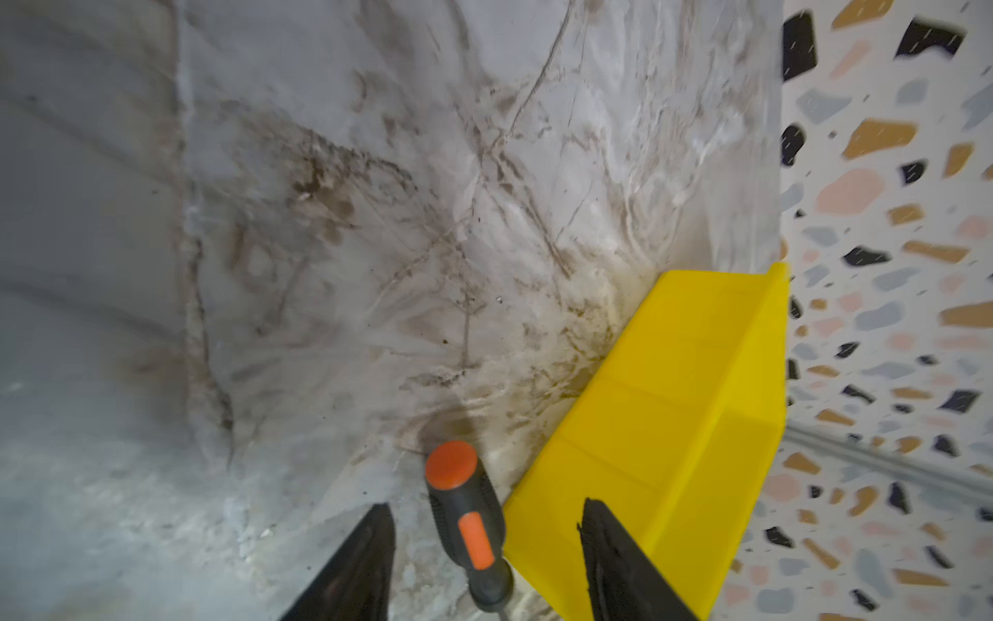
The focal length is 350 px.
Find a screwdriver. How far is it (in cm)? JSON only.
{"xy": [467, 509], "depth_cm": 14.5}
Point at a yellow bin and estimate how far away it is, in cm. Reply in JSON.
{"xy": [663, 443], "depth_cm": 18.7}
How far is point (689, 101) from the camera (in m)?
0.253
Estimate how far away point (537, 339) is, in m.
0.196
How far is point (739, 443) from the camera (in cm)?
31.4
